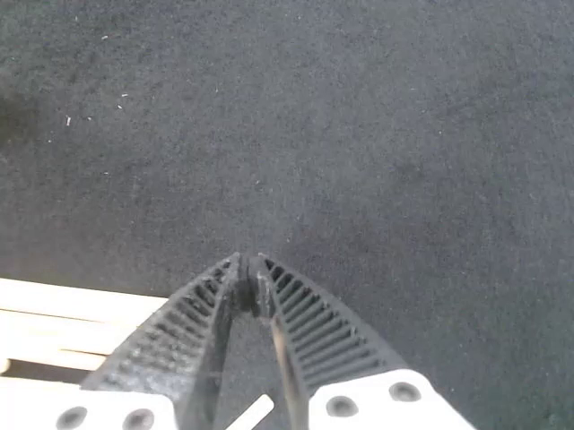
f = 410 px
Query: Taking 40 cm as the threshold, is the spot at pixel x=564, y=153 beyond it from the camera?
Result: nope
Query: Taking 10 cm as the threshold, is the spot at pixel x=453, y=397 beyond it from the camera?
Result: yep
Query: Taking 10 cm as the threshold, is the spot at pixel x=373, y=187 beyond it from the camera?
Result: yep
Query: Taking 7.1 cm as the threshold, is the spot at pixel x=570, y=166 beyond it from the camera?
Result: yep
Query: Taking 22 cm as the threshold, is the spot at pixel x=42, y=389 beyond it from the camera?
Result: nope
Query: Taking 9 cm as the threshold, is the spot at pixel x=417, y=68 beyond it from the camera?
Result: yep
Query: Tell me if the spot at pixel x=393, y=305 is beyond 9 cm from the camera.
Result: yep
Query: How far are the spot at pixel x=417, y=68 and the spot at pixel x=393, y=305 from each other? Answer in centimetres. Tell me briefly.
Result: Estimated: 10.3 cm.
